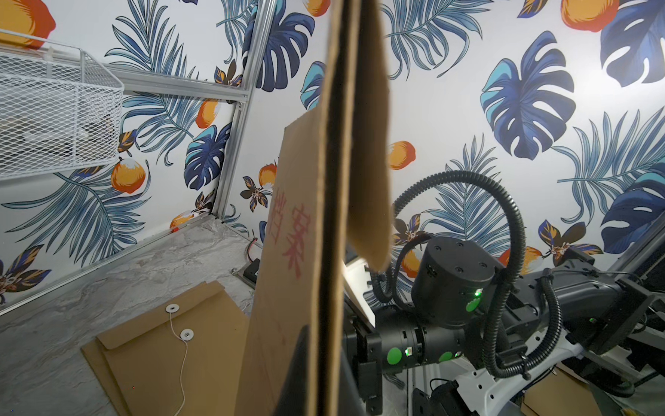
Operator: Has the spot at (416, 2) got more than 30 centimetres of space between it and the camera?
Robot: Yes
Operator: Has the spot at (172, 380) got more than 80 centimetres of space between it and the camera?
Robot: No
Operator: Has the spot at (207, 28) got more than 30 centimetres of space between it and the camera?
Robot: Yes
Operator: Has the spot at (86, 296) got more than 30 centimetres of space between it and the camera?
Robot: Yes
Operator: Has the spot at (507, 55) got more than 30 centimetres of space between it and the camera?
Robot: Yes
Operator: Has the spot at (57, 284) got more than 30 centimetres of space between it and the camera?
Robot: Yes
